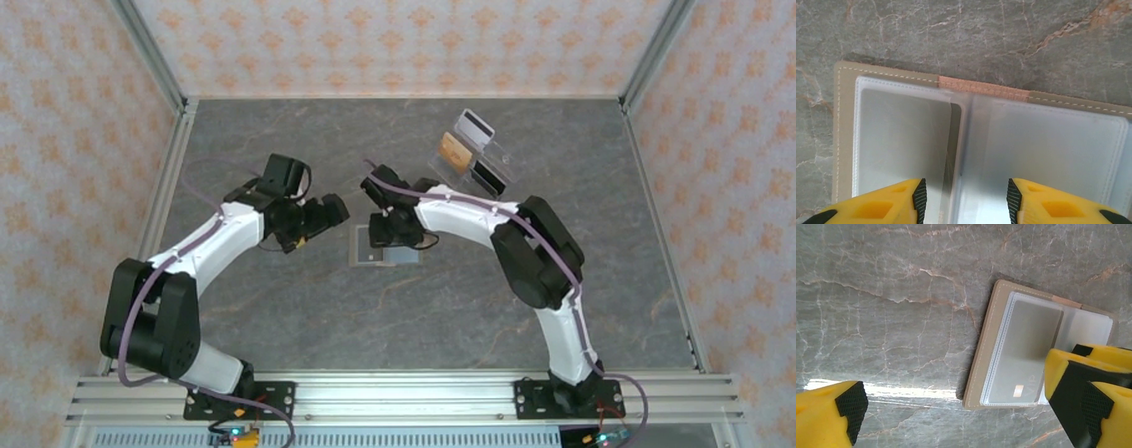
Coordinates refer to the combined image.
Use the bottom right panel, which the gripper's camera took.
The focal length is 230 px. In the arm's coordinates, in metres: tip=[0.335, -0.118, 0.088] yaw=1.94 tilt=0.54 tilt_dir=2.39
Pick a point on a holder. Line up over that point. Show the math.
Holder: pixel (988, 353)
Where the gripper would land: (921, 335)
Offset right in the picture ~ 0.050 m
Offset up in the picture ~ -0.023 m
Picture right, in the arm's axes = (cos(yaw), sin(yaw)) = (cos(1.94), sin(1.94)) = (-0.361, 0.933)
Picture up, in the arm's axes = (-sin(yaw), cos(yaw)) = (-0.933, -0.361)
Move = offset right * picture right + offset up * picture up = 0.050 * (-0.361, 0.933) + (-0.023) * (-0.933, -0.361) = (0.003, 0.055) m
New position = tip + move = (0.335, -0.118) + (0.003, 0.055) = (0.338, -0.063) m
Distance to move = sqrt(0.003**2 + 0.055**2) = 0.055 m
Lined up before moving (within 0.02 m)? 0.055 >= 0.02, so no
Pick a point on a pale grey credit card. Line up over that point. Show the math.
Pale grey credit card: pixel (1024, 347)
Where the gripper would land: (921, 335)
Offset right in the picture ~ 0.082 m
Offset up in the picture ~ -0.023 m
Picture right, in the arm's axes = (cos(yaw), sin(yaw)) = (cos(1.94), sin(1.94)) = (-0.361, 0.933)
Picture up, in the arm's axes = (-sin(yaw), cos(yaw)) = (-0.933, -0.361)
Move = offset right * picture right + offset up * picture up = 0.082 * (-0.361, 0.933) + (-0.023) * (-0.933, -0.361) = (-0.008, 0.085) m
New position = tip + move = (0.335, -0.118) + (-0.008, 0.085) = (0.327, -0.033) m
Distance to move = sqrt((-0.008)**2 + 0.085**2) = 0.085 m
Lined up before moving (within 0.02 m)? 0.085 >= 0.02, so no
